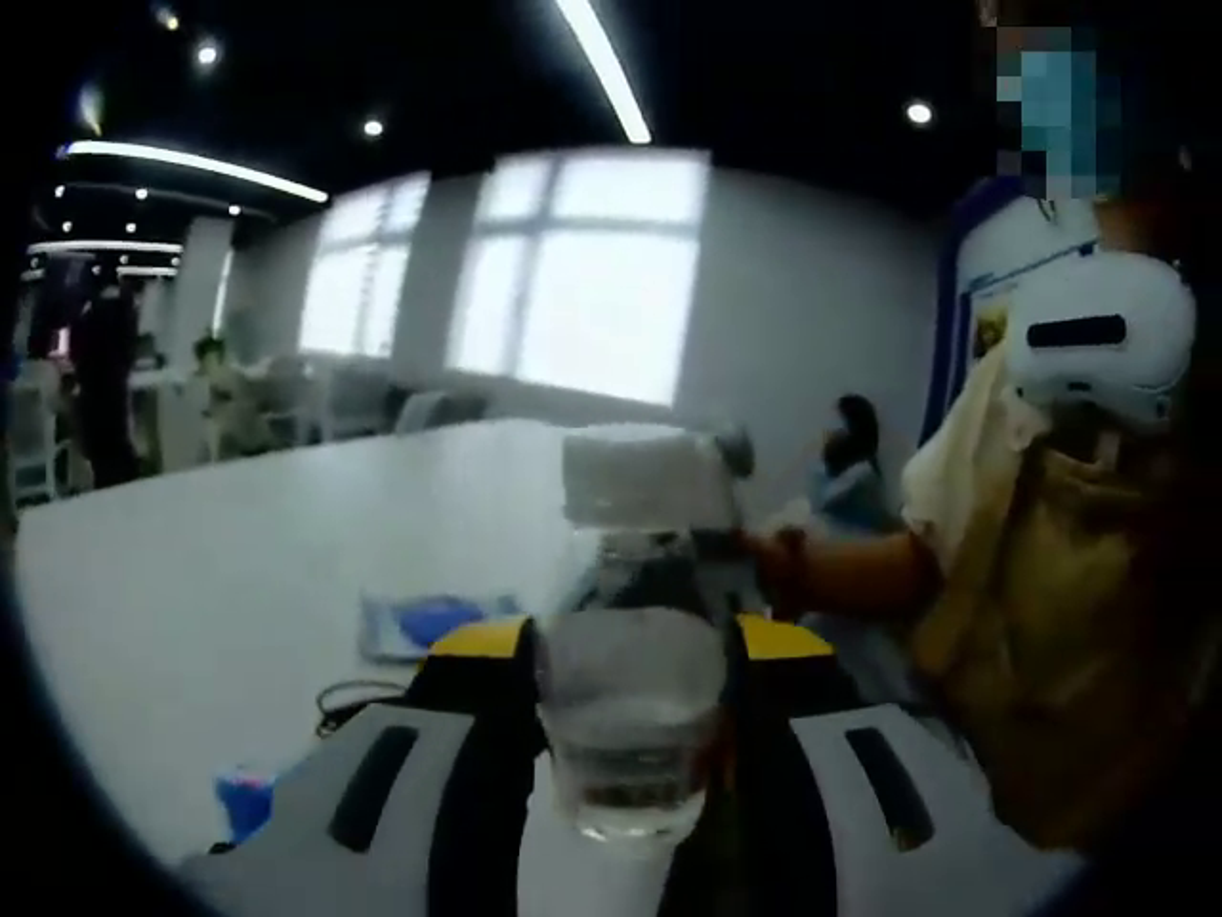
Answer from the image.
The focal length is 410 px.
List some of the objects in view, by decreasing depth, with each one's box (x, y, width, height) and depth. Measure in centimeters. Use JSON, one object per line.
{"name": "blue plastic object", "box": [393, 596, 94, 52], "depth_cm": 41.0}
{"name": "blue and white packet", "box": [359, 594, 164, 69], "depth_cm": 38.0}

